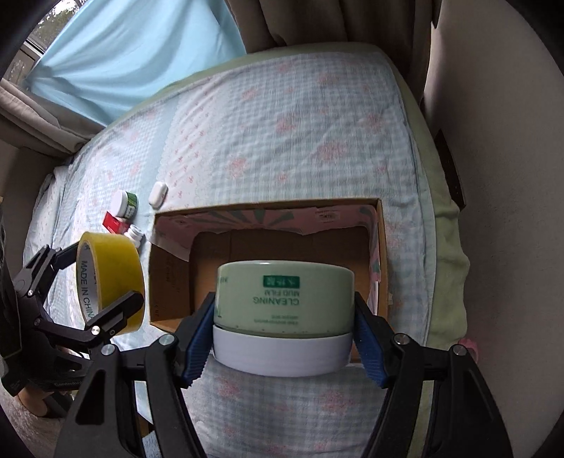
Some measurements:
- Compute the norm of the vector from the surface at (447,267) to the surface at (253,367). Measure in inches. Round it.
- approx 13 in
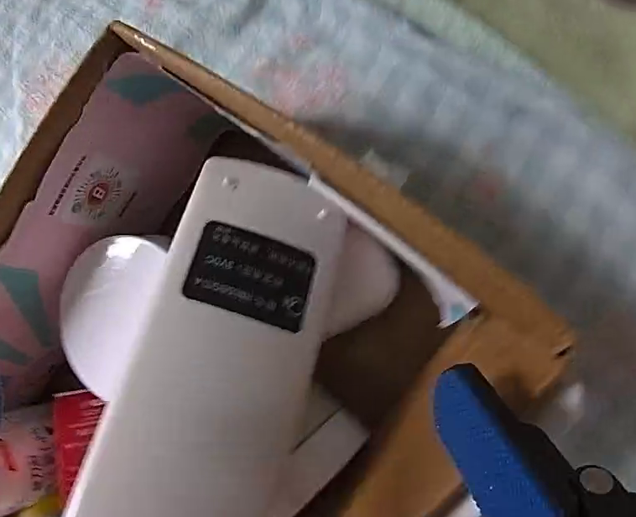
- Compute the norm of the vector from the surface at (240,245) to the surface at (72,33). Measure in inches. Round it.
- approx 9 in
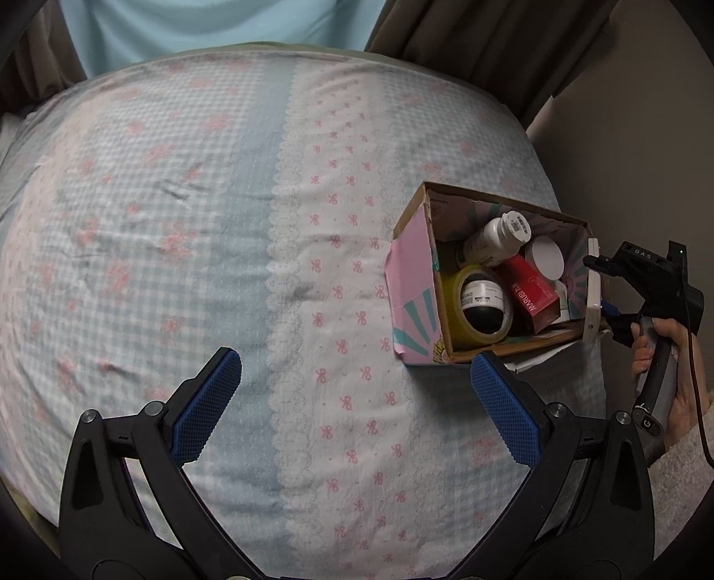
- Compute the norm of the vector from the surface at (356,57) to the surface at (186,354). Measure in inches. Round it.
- approx 26 in
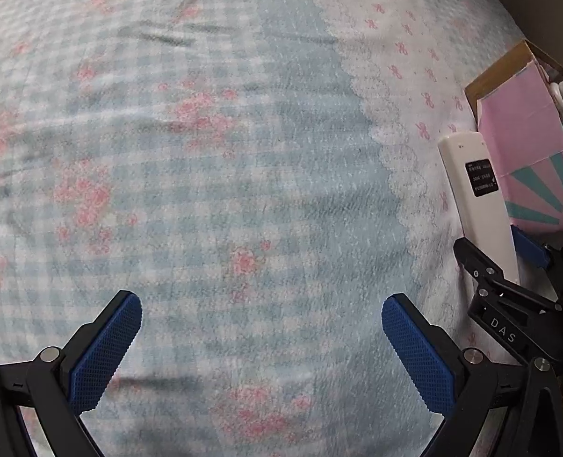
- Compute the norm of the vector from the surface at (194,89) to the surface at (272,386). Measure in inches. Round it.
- approx 8 in
